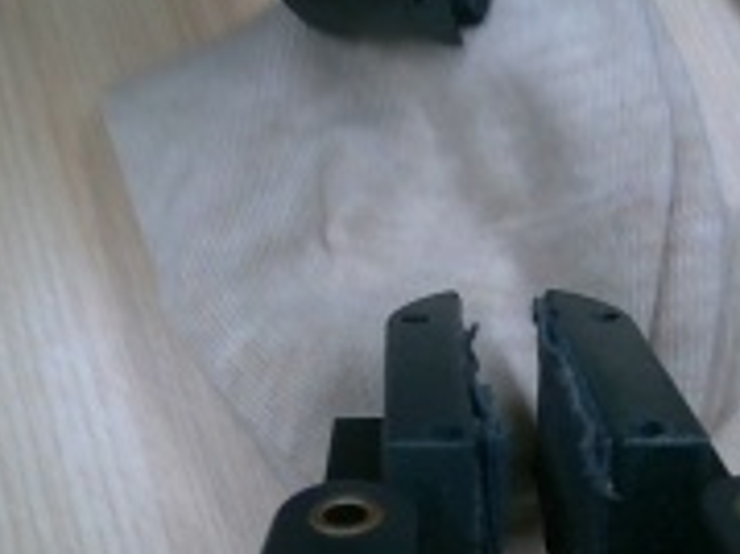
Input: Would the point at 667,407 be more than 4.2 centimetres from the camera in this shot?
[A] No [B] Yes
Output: [B] Yes
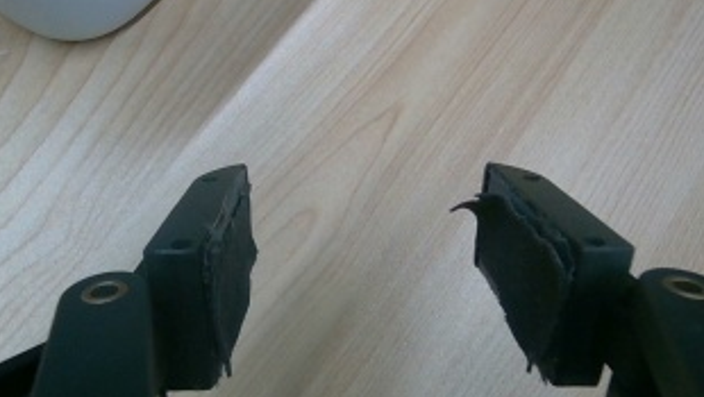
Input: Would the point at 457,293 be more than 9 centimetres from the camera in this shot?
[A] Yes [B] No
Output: [A] Yes
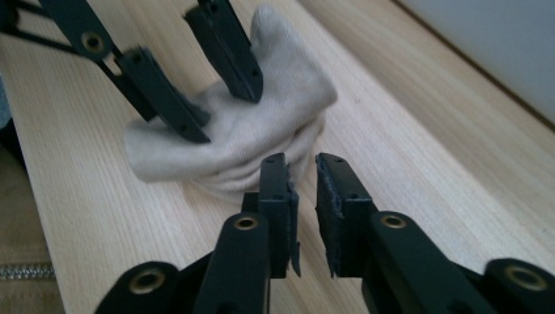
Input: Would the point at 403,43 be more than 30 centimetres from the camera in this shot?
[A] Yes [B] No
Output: [B] No
